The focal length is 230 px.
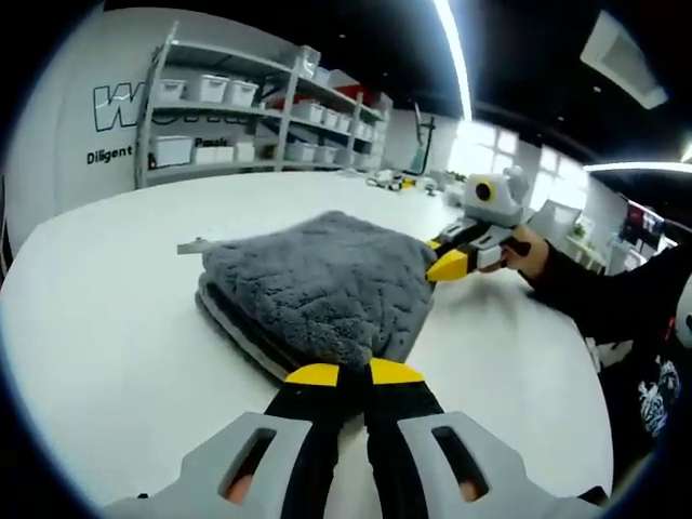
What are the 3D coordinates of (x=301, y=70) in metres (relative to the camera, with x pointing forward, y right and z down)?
(1.948, -0.572, -2.179)

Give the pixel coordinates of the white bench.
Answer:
(119,324)

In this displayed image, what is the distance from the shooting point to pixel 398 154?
530.0 centimetres

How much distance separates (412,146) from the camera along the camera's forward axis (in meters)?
5.087

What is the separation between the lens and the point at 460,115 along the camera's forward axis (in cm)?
440.0

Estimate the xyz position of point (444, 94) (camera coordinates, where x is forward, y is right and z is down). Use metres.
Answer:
(3.841, 2.119, -3.680)

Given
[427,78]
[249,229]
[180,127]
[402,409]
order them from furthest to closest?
[427,78], [180,127], [249,229], [402,409]

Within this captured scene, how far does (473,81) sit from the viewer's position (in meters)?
2.896

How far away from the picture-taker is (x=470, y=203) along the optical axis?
0.940 ft

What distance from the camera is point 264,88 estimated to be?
217.6cm

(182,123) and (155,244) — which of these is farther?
(182,123)

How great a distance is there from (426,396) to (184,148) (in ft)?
8.098

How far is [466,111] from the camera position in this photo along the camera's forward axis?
12.513 ft

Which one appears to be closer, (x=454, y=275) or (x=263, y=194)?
(x=454, y=275)

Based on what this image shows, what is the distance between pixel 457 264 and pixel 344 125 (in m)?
3.536

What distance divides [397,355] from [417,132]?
214.7 cm

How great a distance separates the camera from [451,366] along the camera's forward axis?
0.536 ft

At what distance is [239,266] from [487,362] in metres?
0.225
